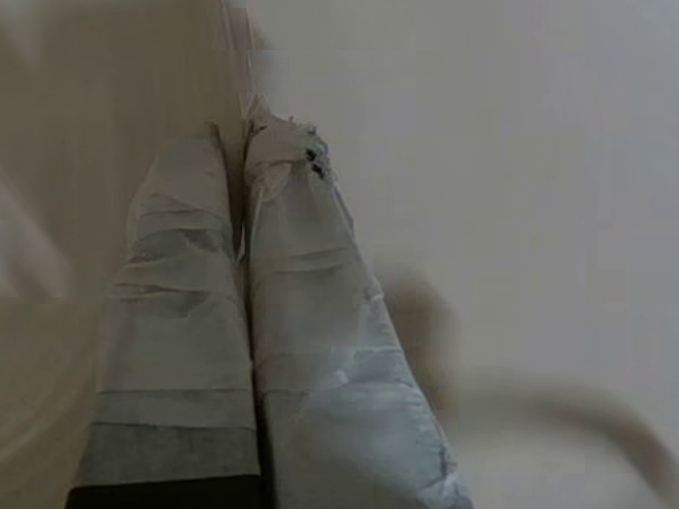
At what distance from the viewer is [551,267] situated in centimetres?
18.6

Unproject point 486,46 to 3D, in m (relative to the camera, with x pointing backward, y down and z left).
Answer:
(-0.174, -0.041, -0.028)

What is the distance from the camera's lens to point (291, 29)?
17.3 centimetres

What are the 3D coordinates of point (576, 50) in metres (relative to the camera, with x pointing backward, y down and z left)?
(-0.174, -0.040, -0.045)

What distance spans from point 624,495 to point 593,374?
1.07 inches

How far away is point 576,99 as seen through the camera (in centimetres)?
17.7

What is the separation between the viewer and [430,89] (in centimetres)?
17.7

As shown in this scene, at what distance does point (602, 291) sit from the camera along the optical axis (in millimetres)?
187

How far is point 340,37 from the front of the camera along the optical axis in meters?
0.174

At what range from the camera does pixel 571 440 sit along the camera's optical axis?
0.194m

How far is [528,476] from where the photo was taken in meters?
0.196

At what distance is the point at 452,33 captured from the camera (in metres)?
0.174

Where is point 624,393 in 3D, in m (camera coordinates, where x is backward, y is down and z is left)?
(-0.192, 0.028, -0.057)
